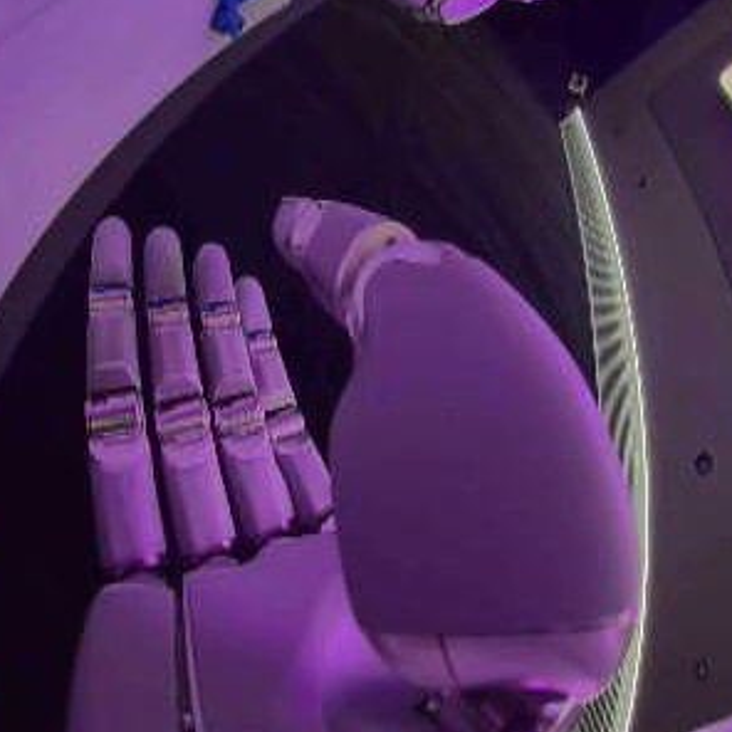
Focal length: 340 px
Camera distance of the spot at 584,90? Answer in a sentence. Looking through the camera, the spot at 584,90 is about 207.8 cm away.
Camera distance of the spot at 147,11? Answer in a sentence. Looking through the camera, the spot at 147,11 is about 11.3 cm away.
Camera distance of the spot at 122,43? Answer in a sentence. Looking through the camera, the spot at 122,43 is about 11.2 cm away.
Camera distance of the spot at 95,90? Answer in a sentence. Looking through the camera, the spot at 95,90 is about 11.4 cm away.
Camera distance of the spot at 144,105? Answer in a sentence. Looking through the camera, the spot at 144,105 is about 16.8 cm away.
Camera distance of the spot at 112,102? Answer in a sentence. Looking through the camera, the spot at 112,102 is about 13.4 cm away.
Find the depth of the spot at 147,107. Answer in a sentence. From the lens, the spot at 147,107 is about 17.2 cm away.
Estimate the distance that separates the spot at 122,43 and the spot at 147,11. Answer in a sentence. From the spot at 122,43 to the spot at 147,11 it is 2.0 cm.
